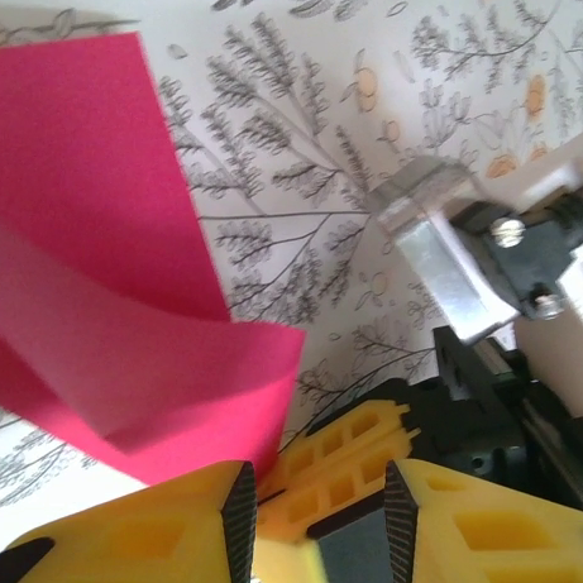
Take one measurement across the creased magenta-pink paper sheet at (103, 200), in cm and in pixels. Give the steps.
Real span ~ 9.6 cm
Edge pixels: (103, 37), (103, 460)
Span in pixels = 460 - 37 = 423 px
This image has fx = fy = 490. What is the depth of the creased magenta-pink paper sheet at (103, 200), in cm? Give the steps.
Depth = focal length * real span / span in pixels = 490 * 9.6 / 423 = 11.1 cm
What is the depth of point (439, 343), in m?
0.174
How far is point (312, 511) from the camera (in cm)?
13.3
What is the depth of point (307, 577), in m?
0.123
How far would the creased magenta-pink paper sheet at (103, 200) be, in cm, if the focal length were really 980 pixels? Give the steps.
Depth = focal length * real span / span in pixels = 980 * 9.6 / 423 = 22.2 cm
